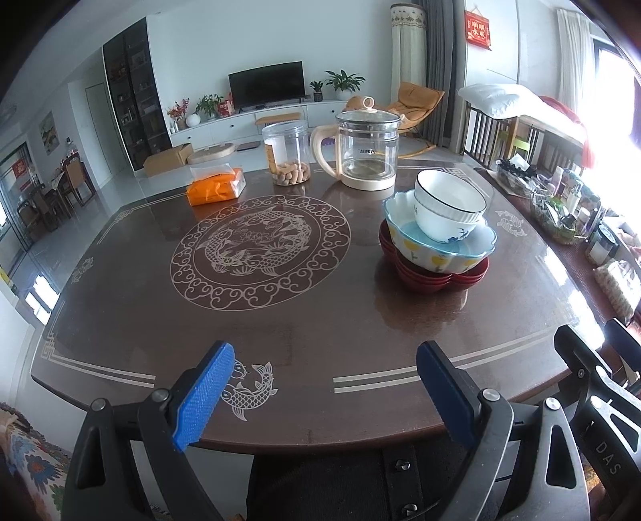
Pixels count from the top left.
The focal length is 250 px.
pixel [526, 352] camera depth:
0.25 m.
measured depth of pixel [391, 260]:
0.35 m.
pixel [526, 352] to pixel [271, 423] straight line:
0.35 m.
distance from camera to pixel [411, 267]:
0.32 m.
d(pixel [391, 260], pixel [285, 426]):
0.26 m.
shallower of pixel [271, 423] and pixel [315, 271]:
Pixel [271, 423].
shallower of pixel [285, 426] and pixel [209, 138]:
Pixel [285, 426].
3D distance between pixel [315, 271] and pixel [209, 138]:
2.92 m.
